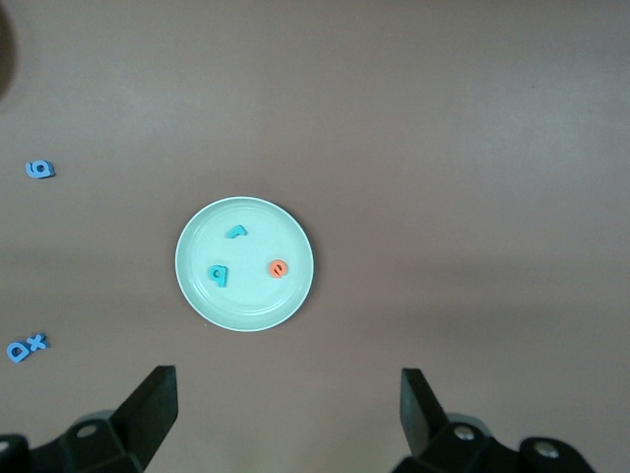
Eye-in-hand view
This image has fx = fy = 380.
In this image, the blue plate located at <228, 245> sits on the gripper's left.
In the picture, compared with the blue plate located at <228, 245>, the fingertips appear lower.
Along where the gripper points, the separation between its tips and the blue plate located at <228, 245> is 40.2 cm.
